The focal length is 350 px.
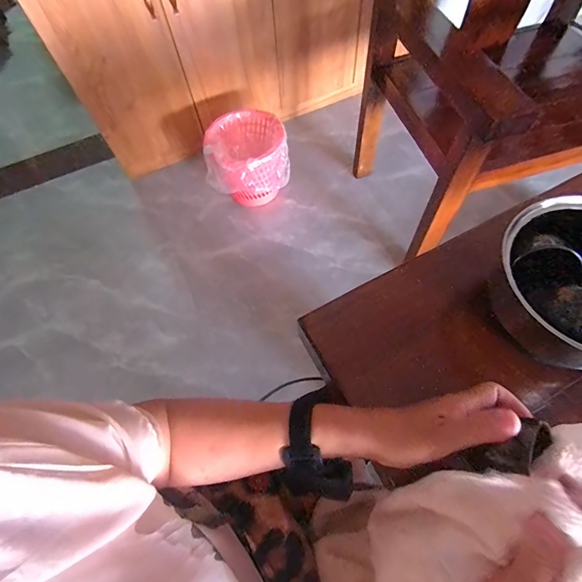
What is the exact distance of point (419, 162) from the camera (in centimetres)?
144.1

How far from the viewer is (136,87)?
1201mm

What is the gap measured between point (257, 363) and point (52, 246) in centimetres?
93.2

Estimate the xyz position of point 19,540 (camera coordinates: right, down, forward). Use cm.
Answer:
(-12.9, 11.9, 16.4)

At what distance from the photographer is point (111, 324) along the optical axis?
117.6 centimetres

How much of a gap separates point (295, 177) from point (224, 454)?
1.238 meters

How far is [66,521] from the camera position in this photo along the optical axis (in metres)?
0.188

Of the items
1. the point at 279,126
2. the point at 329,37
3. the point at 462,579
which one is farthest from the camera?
the point at 329,37

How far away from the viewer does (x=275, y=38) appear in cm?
132.8

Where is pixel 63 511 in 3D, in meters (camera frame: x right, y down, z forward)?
(-0.125, 0.121, 0.189)

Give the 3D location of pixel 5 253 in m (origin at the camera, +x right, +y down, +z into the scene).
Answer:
(-1.114, -0.147, 1.349)

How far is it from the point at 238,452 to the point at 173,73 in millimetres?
1315

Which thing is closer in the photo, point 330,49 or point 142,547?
point 142,547

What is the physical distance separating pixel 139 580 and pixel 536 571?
260 mm

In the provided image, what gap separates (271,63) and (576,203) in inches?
55.46

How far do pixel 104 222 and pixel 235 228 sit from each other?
0.526 metres

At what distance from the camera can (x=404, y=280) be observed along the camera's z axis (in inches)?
16.29

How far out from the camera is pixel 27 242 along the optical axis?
1349 mm

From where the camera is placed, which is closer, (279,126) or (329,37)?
(279,126)

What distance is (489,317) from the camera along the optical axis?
39.1 centimetres

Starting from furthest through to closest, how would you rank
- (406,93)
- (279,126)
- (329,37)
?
(329,37), (279,126), (406,93)

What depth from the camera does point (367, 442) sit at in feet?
0.954
